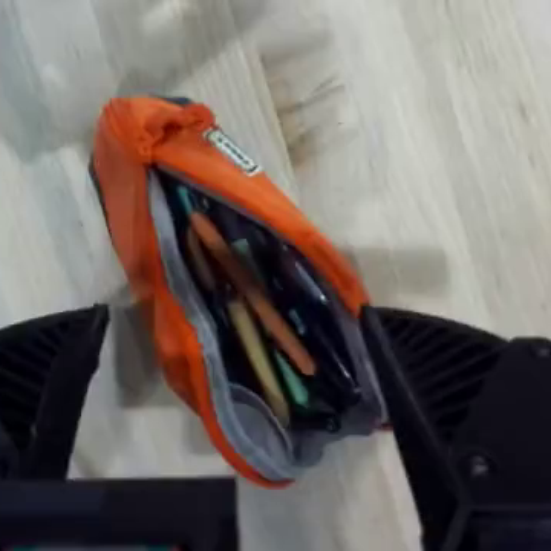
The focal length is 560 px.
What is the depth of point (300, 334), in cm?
32.9
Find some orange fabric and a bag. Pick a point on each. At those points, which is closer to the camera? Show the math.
Orange fabric: pixel (149, 129), depth ≈ 25.8 cm
Bag: pixel (250, 293), depth ≈ 31.5 cm
Compare the depths: 25.8 < 31.5
Closer: orange fabric
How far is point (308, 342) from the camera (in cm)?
32.9
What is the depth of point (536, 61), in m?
0.345
